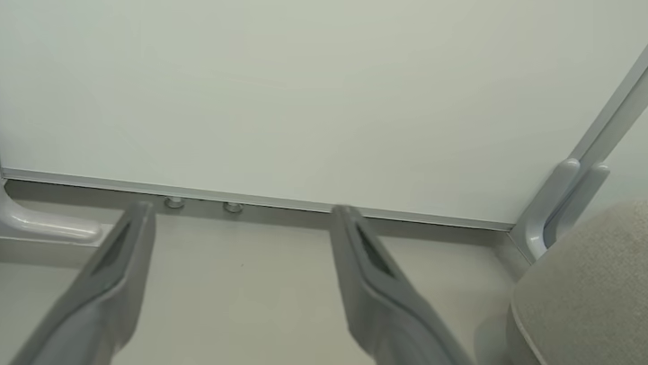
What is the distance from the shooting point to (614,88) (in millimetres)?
796

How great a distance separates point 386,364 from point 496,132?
2.540ft

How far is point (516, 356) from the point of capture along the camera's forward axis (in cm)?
66.7

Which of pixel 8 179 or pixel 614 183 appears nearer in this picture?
pixel 8 179

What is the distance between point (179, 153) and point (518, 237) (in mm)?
677

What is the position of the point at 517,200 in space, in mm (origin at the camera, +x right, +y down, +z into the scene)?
(361, 33, 910)

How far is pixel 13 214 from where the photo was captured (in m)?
0.52

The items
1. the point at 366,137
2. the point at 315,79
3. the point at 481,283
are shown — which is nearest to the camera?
the point at 315,79

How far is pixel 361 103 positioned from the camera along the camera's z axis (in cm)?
70.0

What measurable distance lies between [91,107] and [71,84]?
43 mm

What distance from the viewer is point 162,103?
0.62 meters

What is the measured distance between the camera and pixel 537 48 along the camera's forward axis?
715mm

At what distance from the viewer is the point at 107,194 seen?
0.75m

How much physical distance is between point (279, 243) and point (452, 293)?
1.060 ft

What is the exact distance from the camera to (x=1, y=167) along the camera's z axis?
0.61 m

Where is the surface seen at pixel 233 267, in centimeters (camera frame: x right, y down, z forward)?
(-14.8, 14.2, 72.0)

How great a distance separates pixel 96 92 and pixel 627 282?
0.69 m

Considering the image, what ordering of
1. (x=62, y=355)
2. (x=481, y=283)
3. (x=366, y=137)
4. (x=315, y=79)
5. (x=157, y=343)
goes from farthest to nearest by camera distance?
(x=481, y=283) > (x=366, y=137) > (x=315, y=79) > (x=157, y=343) > (x=62, y=355)

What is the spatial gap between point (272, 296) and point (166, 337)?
0.615ft

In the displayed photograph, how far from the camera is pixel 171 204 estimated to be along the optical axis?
78.4cm

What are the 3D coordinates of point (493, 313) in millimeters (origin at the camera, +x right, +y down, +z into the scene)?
(297, 231, 836)

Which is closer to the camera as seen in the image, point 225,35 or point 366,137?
point 225,35

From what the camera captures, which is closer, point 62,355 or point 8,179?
point 62,355
